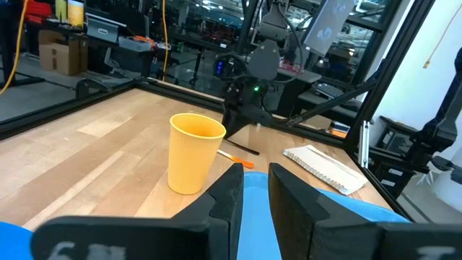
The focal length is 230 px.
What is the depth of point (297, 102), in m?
1.288
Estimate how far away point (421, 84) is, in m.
2.686
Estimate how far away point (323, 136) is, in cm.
85.8
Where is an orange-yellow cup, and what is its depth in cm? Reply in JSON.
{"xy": [191, 156], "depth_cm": 33.8}
